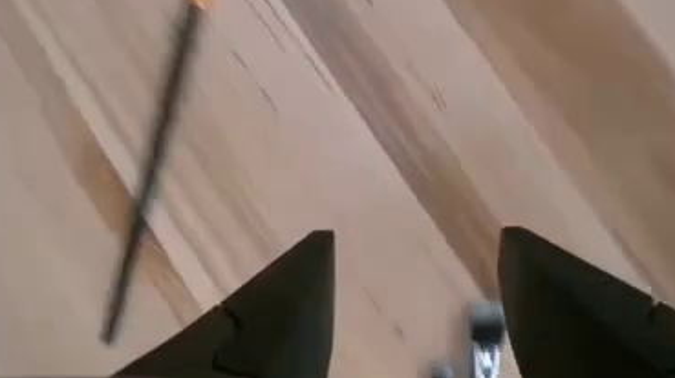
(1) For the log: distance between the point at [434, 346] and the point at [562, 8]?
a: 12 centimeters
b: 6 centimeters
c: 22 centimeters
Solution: a
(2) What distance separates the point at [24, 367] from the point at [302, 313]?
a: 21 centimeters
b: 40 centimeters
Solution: a
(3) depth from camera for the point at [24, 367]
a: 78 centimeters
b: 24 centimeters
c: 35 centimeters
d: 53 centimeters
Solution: b
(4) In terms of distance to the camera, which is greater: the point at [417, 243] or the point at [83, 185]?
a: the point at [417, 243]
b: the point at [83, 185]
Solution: b
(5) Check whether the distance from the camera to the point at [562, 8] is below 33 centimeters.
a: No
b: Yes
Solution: b
